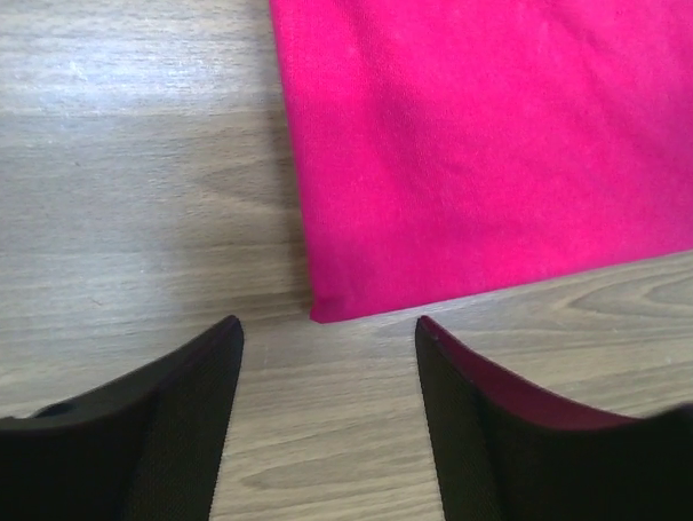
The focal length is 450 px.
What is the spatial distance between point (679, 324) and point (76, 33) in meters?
0.30

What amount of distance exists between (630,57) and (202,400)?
0.20 metres

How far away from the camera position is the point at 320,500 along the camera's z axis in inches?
8.49

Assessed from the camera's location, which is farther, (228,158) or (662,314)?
(662,314)

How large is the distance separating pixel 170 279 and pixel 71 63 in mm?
78

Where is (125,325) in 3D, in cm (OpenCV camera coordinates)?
(-8.5, 2.5, 17.0)

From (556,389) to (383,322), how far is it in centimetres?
10.8

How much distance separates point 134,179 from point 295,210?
58mm

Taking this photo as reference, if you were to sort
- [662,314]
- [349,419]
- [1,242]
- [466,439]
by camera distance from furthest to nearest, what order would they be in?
1. [662,314]
2. [349,419]
3. [1,242]
4. [466,439]

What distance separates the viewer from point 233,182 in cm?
16.4

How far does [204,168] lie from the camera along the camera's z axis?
0.16 meters

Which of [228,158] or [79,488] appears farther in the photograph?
[228,158]

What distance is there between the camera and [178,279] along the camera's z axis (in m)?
0.17

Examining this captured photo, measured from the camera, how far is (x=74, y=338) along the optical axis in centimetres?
16.7

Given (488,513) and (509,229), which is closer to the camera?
(488,513)

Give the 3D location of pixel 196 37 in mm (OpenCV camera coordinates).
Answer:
(-50, -74, 148)

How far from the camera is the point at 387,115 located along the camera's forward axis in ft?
0.52

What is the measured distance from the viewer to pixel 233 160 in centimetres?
16.2

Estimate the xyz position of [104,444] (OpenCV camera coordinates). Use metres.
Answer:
(-0.035, 0.026, 0.063)

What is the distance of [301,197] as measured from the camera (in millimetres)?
163

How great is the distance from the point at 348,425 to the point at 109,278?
12.1 cm

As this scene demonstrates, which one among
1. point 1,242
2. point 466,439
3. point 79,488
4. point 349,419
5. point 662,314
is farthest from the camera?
point 662,314

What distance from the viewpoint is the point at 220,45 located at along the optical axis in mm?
151
